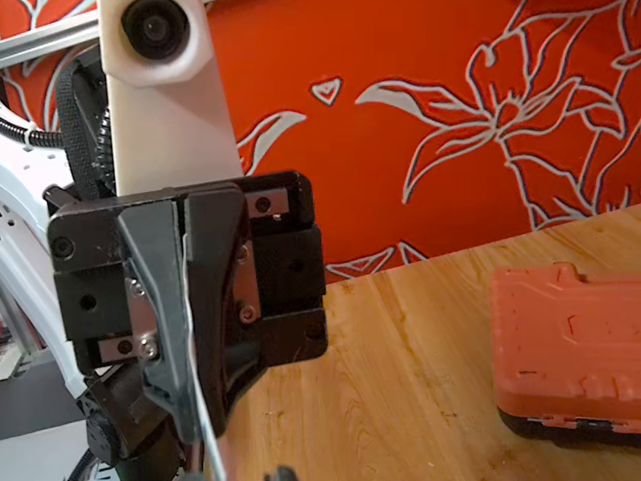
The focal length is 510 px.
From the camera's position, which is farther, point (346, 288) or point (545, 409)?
point (346, 288)

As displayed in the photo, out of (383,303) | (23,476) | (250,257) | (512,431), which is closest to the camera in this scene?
(250,257)

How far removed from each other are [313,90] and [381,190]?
0.599 ft

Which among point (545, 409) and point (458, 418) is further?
point (458, 418)

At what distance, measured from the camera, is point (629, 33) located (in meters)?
0.768

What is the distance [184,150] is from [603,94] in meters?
0.777

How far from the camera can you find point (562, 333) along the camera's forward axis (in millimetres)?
539

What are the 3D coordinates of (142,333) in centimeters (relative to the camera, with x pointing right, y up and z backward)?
(-6.6, -3.1, -18.1)

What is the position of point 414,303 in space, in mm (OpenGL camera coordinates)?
(117, -75, -714)

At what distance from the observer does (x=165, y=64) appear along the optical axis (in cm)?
17.4

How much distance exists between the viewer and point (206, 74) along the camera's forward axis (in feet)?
0.610

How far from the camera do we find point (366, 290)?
76.0cm

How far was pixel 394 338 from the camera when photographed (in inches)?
26.06

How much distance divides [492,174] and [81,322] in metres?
0.738

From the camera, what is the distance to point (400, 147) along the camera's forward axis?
782mm

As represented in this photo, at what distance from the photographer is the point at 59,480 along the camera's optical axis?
1.814ft

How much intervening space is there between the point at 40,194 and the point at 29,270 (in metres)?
0.104

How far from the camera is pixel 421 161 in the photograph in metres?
0.796

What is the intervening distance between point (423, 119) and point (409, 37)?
0.366 feet

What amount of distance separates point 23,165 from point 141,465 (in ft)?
0.948

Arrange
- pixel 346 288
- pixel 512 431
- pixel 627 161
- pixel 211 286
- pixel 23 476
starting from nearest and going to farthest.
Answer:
pixel 211 286, pixel 512 431, pixel 23 476, pixel 346 288, pixel 627 161

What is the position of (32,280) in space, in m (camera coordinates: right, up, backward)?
(-0.255, -0.033, -0.419)

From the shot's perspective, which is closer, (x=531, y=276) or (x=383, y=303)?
(x=531, y=276)
